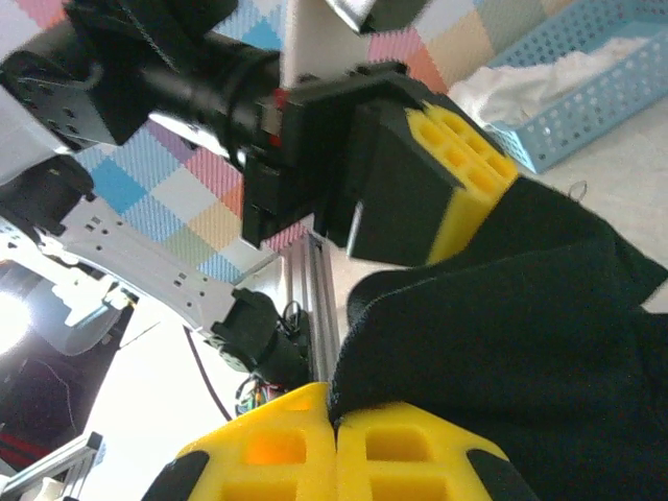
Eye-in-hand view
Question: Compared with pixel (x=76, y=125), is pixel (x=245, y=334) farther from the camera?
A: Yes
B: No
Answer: A

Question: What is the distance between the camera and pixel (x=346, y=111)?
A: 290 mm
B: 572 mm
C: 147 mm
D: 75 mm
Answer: C

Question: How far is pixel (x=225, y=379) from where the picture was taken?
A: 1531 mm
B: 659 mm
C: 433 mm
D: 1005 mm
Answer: B

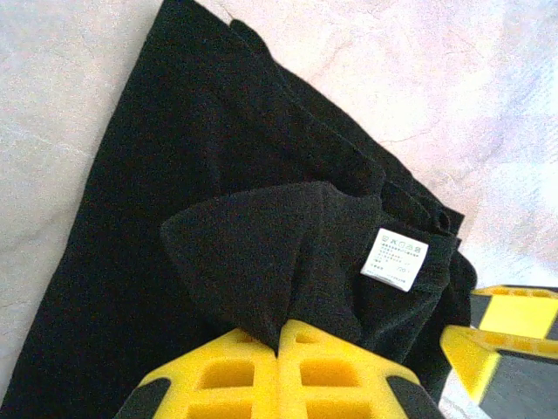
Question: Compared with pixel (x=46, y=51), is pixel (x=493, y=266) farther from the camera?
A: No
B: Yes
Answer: B

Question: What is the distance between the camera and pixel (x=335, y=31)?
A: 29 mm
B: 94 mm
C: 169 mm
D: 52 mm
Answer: C

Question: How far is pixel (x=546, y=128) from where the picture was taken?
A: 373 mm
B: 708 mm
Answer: A

